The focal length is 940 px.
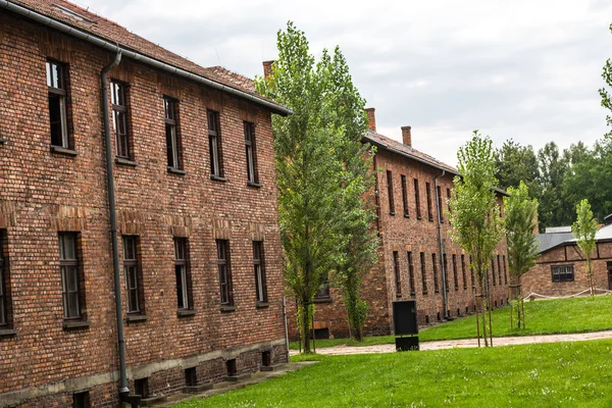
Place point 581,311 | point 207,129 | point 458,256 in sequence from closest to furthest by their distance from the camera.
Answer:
point 207,129
point 581,311
point 458,256

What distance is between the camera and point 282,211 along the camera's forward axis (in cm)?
2783

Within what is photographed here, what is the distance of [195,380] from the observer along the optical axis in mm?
20703

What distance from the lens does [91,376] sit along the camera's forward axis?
1677 cm

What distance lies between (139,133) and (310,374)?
6929 mm

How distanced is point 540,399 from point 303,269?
13.4m

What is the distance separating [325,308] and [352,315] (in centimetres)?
361

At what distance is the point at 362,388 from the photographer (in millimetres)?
17938

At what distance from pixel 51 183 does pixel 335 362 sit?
1069 centimetres

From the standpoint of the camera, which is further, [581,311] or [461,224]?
[581,311]

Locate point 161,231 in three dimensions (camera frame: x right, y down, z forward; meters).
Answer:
(-3.04, 0.57, 19.77)

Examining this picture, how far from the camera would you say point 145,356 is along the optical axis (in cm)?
1867

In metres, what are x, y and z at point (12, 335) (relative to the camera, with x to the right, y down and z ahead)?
(-4.62, 2.06, 14.78)

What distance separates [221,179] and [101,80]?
5284 mm

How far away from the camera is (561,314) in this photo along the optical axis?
38.8 meters

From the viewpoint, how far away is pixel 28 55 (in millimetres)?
15977

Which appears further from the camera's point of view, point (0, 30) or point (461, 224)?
point (461, 224)

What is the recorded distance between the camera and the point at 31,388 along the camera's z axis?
15.0 meters

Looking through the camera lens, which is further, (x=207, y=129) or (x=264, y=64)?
(x=264, y=64)

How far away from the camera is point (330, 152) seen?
28.8 meters

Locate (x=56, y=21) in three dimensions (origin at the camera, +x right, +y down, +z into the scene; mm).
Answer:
(-4219, -3080, 15875)

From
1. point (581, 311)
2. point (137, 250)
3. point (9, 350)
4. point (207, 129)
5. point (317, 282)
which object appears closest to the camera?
point (9, 350)

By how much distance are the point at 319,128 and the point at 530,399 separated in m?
15.2
